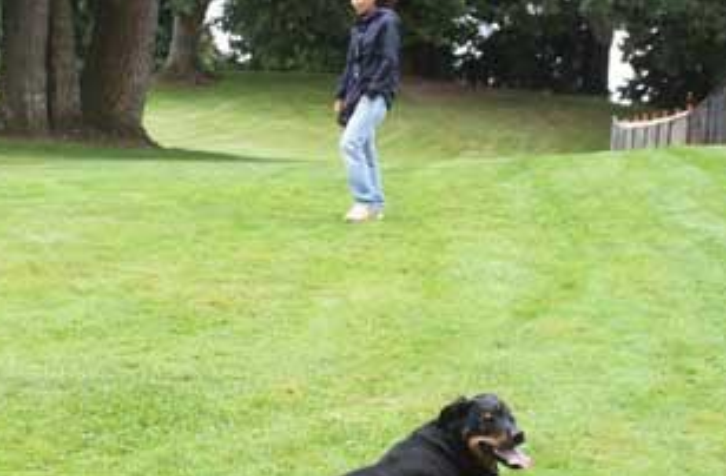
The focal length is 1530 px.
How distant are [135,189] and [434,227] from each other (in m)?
2.83

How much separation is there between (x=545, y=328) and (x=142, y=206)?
4429 millimetres

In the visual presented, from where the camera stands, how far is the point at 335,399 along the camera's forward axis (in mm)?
6077

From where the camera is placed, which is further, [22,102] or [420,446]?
[22,102]

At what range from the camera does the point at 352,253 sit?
30.9 ft

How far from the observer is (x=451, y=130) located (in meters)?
39.5

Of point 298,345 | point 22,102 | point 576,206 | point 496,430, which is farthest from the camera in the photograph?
point 22,102

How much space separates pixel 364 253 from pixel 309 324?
2103 mm

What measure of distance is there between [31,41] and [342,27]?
1678 centimetres

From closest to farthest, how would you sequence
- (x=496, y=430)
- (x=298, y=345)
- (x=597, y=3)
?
(x=496, y=430), (x=298, y=345), (x=597, y=3)

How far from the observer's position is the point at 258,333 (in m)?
7.13

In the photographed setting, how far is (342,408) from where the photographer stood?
19.5 feet

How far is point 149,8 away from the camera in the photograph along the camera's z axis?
23051 millimetres

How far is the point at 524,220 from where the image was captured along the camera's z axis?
36.3 ft

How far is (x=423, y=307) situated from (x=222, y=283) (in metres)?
1.10

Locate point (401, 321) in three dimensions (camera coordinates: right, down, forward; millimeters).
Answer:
(188, 409, 7570)

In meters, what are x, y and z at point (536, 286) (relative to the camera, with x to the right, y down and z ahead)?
(0.96, 0.27, 8.66)

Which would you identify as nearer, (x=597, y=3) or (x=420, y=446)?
(x=420, y=446)

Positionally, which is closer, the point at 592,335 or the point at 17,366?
the point at 17,366

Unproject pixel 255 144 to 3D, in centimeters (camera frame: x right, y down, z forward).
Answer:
(-252, -219, 3602)

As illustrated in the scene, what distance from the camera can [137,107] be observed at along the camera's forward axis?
77.5ft

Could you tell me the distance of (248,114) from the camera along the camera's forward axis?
4176 centimetres

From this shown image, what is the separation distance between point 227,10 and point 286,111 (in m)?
14.2
